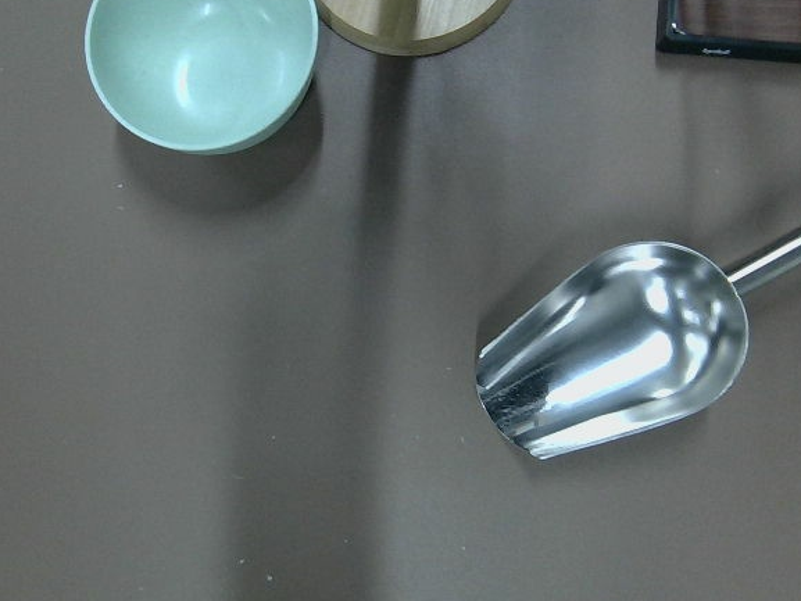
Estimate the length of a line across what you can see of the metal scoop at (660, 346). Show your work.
Actual size ≈ 9.9 cm
Edge pixels: (630, 245), (682, 417)
Apparent size = sqrt((682 - 630)^2 + (417 - 245)^2) = 180 px
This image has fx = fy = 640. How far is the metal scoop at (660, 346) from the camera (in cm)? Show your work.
Distance from the camera = focal length * actual size / apparent size = 640 * 9.9 / 180 = 35.2 cm
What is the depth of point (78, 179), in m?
0.419
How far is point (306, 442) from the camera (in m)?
0.393
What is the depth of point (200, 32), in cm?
41.4
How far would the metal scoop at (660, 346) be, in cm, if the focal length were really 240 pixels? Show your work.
Distance from the camera = focal length * actual size / apparent size = 240 * 9.9 / 180 = 13.2 cm
